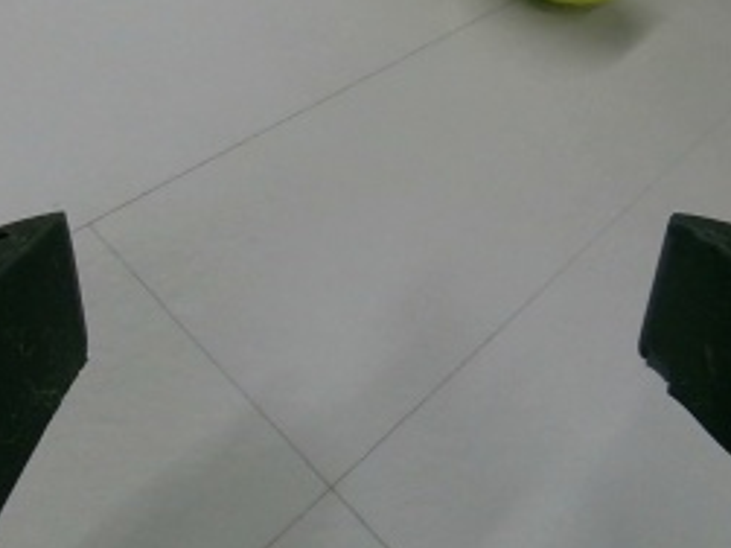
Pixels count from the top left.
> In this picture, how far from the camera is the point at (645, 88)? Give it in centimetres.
about 24.2 centimetres
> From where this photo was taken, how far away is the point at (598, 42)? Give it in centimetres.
about 25.6 centimetres
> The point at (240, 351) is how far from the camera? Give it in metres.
about 0.147 metres
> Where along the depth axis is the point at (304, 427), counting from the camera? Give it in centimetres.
about 13.8 centimetres
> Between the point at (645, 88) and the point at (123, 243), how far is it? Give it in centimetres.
about 19.4 centimetres
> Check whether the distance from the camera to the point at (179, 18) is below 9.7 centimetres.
no
